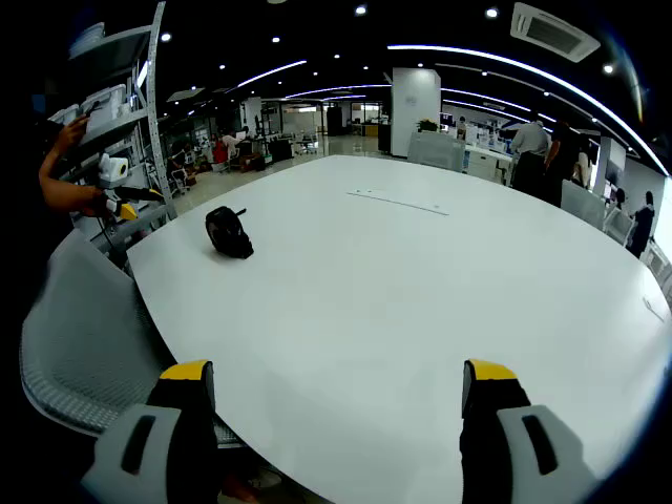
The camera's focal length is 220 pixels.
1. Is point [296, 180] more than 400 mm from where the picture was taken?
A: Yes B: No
A
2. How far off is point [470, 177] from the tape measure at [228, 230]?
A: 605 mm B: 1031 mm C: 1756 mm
B
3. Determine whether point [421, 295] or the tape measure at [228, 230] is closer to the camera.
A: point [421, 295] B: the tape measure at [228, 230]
A
